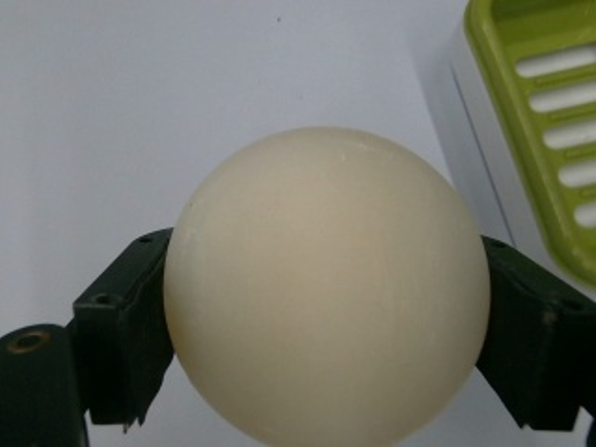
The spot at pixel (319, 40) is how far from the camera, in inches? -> 8.0 inches
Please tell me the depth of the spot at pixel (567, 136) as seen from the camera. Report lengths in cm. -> 17.8 centimetres
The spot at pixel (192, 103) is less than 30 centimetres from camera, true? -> Yes
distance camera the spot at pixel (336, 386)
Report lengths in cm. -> 6.1 centimetres
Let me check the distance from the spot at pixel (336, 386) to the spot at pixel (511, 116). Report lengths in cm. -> 13.4 centimetres
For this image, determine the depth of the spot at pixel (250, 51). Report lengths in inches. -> 8.0 inches
